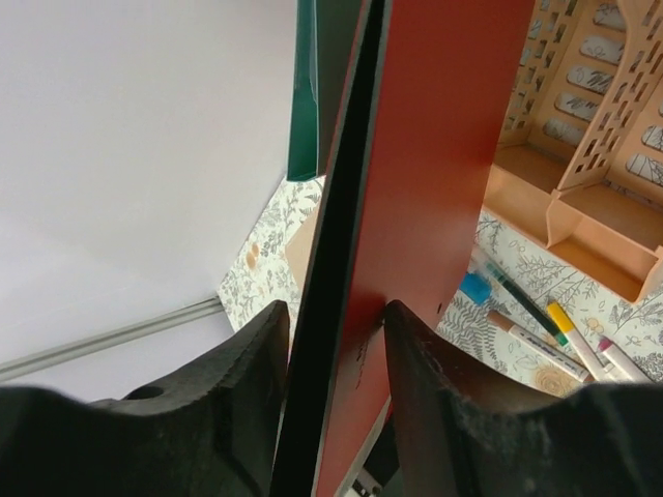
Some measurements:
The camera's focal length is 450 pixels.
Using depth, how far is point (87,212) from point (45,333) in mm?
401 mm
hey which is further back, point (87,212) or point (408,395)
point (87,212)
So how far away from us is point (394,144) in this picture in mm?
115 mm
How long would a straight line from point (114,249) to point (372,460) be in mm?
583 mm
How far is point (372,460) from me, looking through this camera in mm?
331 mm
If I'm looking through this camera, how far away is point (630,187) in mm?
371 mm
